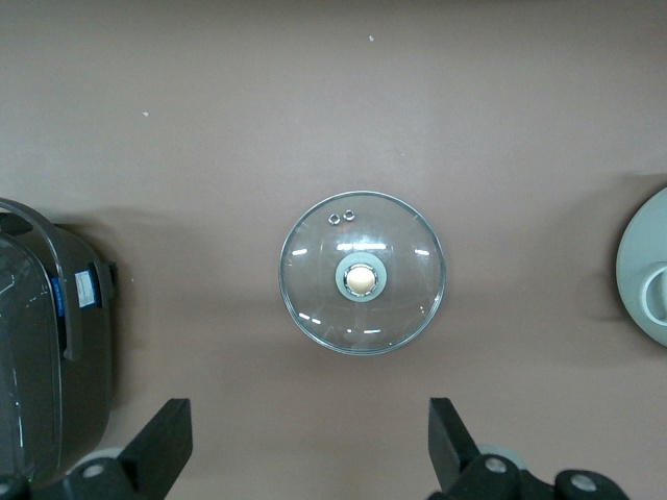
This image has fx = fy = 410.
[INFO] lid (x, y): <362, 272>
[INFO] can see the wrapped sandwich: false
